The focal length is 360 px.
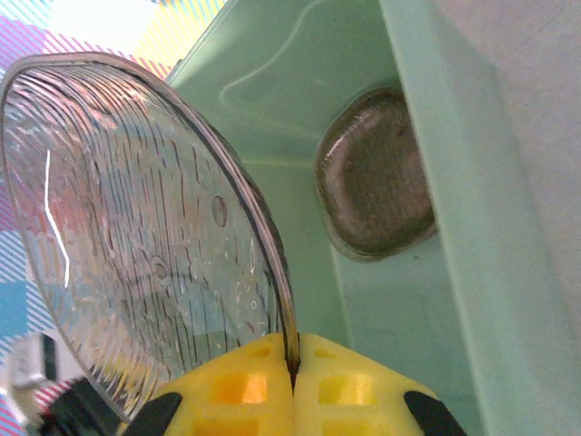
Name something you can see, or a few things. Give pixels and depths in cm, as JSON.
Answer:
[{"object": "plate", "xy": [145, 228], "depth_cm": 15.4}, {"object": "bin", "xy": [427, 136], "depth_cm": 12.8}]

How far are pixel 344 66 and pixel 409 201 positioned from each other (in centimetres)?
12.4

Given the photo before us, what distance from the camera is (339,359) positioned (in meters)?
0.075

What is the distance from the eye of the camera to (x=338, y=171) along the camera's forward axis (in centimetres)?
35.6

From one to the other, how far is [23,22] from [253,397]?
1.533ft

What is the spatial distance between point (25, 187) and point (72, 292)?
0.056 m

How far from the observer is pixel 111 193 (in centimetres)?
15.6

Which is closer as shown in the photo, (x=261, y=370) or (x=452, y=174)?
(x=261, y=370)

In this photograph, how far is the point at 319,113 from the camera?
326mm

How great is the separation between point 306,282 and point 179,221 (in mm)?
254

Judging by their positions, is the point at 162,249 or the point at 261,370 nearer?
the point at 261,370

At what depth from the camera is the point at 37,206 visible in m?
0.175

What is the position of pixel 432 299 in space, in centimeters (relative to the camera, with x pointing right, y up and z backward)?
(13.2, -7.2, -32.0)

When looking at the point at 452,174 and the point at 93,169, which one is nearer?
the point at 452,174

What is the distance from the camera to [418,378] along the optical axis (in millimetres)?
332

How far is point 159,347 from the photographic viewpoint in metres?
0.169

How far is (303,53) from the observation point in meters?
0.260

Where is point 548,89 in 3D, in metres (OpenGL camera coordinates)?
(0.190, 0.094, -0.256)
